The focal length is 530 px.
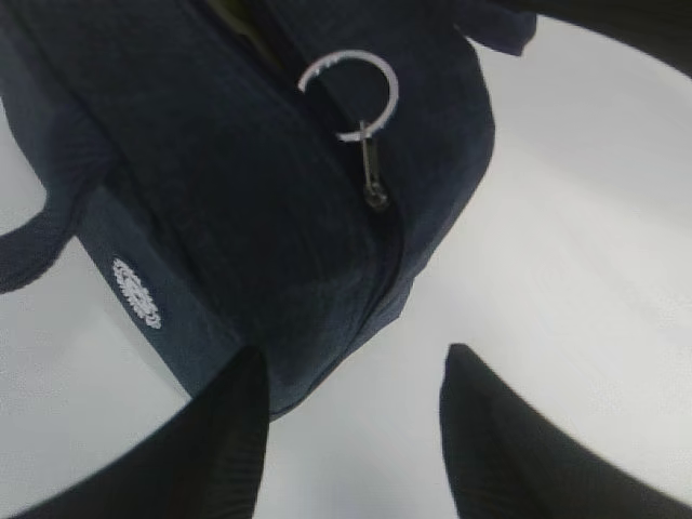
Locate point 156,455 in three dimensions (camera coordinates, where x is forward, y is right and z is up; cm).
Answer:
(7.6, -2.7, -3.0)

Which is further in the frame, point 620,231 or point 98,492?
point 620,231

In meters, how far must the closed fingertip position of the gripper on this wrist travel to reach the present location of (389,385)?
0.142

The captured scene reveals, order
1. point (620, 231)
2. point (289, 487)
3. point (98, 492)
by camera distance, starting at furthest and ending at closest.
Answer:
point (620, 231), point (289, 487), point (98, 492)

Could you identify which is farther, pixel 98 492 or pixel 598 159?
pixel 598 159

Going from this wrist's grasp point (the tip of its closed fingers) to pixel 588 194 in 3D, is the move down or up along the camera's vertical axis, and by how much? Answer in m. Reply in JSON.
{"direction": "up", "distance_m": 0.061}

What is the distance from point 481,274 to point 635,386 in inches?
3.84

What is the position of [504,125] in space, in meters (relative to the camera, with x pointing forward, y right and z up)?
(0.336, 0.100, 0.073)

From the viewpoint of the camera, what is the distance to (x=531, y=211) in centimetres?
31.3

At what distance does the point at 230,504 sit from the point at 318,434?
16.1 cm

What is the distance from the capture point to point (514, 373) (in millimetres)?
271

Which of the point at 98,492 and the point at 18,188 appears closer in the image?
the point at 98,492

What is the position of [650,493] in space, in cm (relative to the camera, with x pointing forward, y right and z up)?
(6.8, 3.9, -3.2)

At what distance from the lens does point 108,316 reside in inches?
9.71

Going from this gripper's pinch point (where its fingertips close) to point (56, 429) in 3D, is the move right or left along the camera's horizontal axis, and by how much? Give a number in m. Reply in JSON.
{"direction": "left", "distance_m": 0.124}

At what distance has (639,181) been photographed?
1.104 feet

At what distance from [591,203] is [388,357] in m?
0.162

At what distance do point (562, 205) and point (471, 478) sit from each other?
9.99 inches

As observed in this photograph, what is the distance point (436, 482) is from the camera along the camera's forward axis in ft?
0.796

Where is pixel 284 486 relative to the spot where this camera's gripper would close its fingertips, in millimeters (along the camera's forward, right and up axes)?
(109, -29, -73)

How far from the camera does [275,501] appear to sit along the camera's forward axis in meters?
0.227

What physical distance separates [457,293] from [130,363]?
0.164 m

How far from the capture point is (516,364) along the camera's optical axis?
273 mm

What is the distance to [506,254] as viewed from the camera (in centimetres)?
29.8

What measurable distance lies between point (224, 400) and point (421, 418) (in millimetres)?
180

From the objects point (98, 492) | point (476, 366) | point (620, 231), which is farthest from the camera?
point (620, 231)

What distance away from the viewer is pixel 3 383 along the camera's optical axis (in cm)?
22.9
